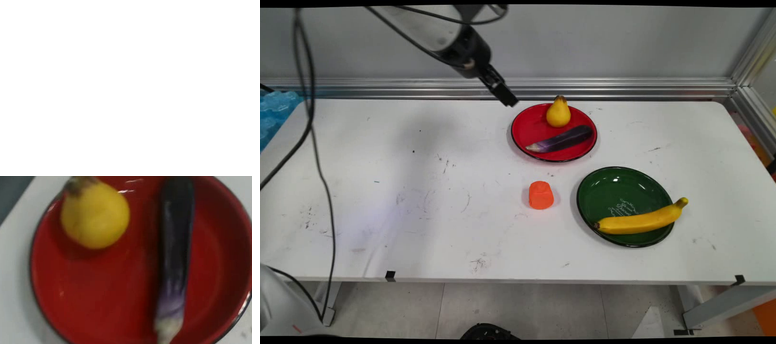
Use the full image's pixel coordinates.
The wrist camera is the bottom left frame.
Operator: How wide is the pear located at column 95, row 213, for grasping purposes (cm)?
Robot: 7.8
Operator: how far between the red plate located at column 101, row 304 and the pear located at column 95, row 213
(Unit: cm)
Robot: 9.9
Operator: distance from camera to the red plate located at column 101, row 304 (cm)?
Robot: 43.4
